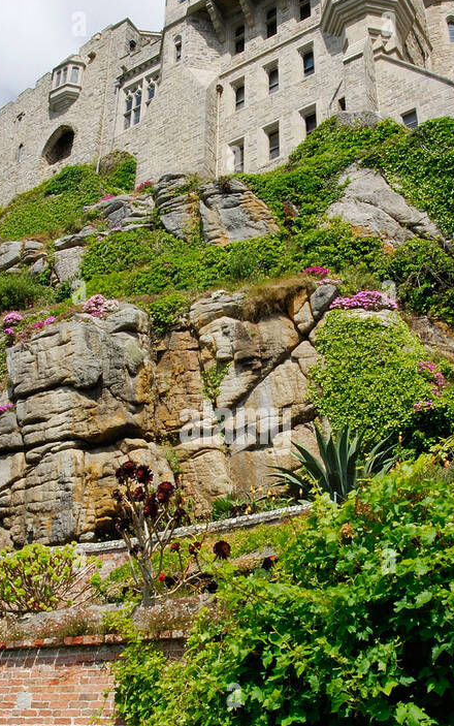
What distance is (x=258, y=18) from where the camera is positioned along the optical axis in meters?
34.4

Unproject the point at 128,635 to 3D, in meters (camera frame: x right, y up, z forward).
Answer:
(-0.92, -2.51, 6.61)

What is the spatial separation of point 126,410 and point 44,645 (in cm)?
1072

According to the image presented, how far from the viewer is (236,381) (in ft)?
61.0

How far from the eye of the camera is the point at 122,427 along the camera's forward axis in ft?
57.6

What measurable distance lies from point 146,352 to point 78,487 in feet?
15.7

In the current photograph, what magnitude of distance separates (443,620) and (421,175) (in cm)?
2062

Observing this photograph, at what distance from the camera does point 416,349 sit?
1705 cm

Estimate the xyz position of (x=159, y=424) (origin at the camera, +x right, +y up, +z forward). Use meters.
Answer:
(-1.68, -1.56, 18.47)

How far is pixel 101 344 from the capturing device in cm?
1882

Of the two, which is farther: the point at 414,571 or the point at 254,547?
the point at 254,547

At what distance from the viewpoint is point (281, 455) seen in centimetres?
1677

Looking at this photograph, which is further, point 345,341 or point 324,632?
point 345,341

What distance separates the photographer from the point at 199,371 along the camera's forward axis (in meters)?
19.4

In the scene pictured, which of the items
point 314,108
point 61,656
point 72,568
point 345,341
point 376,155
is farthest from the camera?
point 314,108

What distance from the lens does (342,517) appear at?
5663 millimetres

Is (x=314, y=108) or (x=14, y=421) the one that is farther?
(x=314, y=108)

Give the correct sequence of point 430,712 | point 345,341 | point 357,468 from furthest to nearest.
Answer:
point 345,341
point 357,468
point 430,712

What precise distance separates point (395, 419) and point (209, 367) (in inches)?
211

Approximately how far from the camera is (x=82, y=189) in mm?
35933

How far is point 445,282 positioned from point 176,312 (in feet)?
23.5

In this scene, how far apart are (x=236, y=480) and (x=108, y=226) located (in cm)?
1440

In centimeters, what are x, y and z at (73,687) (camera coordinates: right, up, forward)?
(-154, -323, 707)
